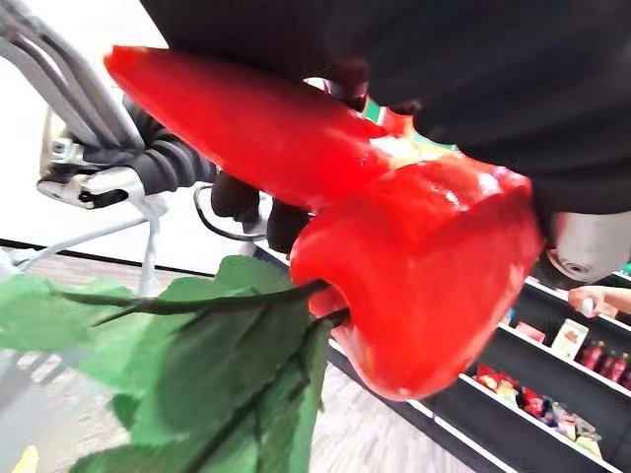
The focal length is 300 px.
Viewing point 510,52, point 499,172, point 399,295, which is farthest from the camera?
point 499,172

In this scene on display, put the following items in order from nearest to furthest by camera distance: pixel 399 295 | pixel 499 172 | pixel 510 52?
pixel 510 52, pixel 399 295, pixel 499 172

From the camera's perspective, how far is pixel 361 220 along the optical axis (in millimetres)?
78

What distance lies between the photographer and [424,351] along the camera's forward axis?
0.076 metres

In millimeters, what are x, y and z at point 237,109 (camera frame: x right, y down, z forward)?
(-24, -37, 82)

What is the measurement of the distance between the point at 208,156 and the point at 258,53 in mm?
32

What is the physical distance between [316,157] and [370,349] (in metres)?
0.056

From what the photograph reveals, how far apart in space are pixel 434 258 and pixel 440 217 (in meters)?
0.011

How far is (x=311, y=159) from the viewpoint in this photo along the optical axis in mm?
88

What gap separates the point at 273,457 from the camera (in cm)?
8.1

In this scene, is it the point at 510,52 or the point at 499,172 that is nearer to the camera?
the point at 510,52

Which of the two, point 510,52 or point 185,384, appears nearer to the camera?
point 510,52

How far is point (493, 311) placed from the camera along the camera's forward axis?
0.084m

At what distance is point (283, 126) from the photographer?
0.085 meters

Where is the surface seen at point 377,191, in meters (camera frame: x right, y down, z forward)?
(0.014, -0.015, 0.081)

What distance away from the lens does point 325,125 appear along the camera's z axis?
0.289 ft

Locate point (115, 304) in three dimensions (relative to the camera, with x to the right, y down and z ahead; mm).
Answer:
(-68, 19, 97)

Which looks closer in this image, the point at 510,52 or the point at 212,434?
the point at 510,52

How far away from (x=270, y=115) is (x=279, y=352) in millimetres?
68

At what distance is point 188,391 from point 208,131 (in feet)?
0.241

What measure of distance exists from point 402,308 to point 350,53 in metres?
0.058

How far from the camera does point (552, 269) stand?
0.362 feet

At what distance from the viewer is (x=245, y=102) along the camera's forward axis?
0.270 ft
